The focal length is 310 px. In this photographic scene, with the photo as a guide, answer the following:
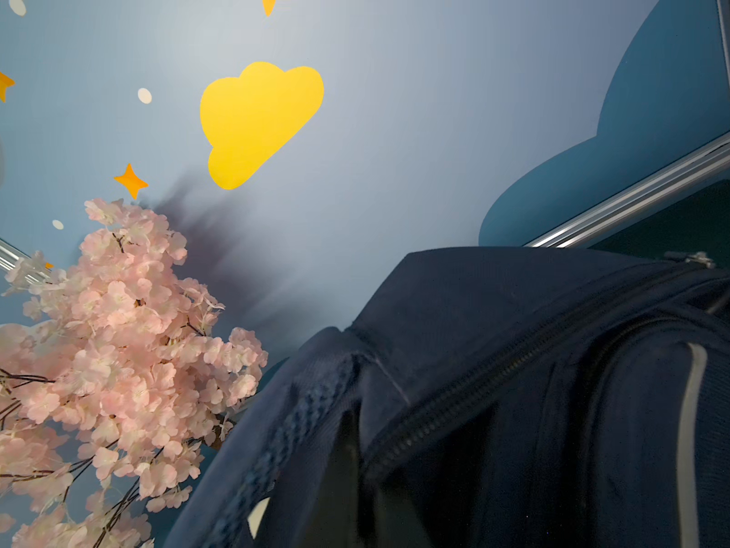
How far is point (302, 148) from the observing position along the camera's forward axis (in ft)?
1.502

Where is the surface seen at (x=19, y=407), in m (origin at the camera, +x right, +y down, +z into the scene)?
(-0.431, 0.155, 0.361)

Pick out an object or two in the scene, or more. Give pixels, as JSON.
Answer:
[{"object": "small metal slider", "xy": [689, 258]}]

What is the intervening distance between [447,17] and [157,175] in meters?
0.479

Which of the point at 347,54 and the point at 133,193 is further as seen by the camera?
the point at 133,193

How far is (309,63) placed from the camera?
39.8 cm

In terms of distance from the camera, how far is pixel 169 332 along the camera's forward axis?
0.435 meters

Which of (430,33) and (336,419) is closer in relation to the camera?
(336,419)

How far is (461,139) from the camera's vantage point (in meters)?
0.460

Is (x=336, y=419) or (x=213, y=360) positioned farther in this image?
(x=213, y=360)

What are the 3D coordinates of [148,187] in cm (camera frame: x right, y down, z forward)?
(-36.7, -13.7, 49.4)

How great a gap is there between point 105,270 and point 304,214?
28.9 cm

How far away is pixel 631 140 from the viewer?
1.540 feet

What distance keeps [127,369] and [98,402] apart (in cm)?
5.5

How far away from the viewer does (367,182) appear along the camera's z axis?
1.611 ft

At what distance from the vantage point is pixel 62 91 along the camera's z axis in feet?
1.363

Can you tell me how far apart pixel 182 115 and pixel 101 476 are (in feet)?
1.593

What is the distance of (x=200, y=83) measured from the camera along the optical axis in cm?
40.9
